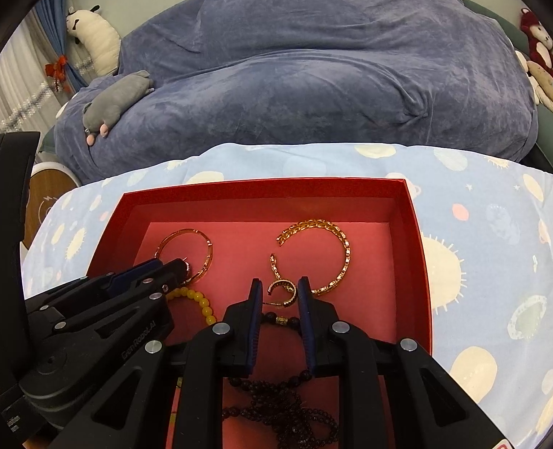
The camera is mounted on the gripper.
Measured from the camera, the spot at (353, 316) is 131 millimeters away.
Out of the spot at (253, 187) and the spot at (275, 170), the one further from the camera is the spot at (275, 170).
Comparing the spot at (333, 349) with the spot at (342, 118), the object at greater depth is the spot at (342, 118).
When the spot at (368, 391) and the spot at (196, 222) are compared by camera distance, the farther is the spot at (196, 222).
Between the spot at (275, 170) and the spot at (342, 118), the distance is 471 millimeters.
